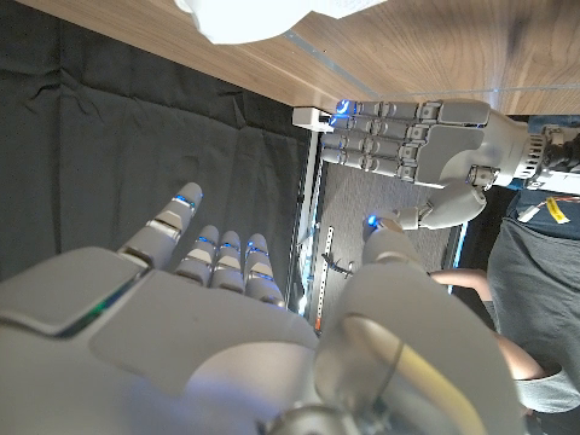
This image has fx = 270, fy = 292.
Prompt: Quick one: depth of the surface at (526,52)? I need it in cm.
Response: Looks like 33.1 cm.

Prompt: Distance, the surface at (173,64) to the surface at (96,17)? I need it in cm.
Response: roughly 21.5 cm

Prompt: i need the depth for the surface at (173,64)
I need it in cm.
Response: 54.8 cm or so.

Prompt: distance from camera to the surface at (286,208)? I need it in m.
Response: Looks like 0.969 m.

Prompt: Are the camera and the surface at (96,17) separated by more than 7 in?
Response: Yes.

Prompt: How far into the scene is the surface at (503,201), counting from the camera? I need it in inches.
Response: 52.1 in.

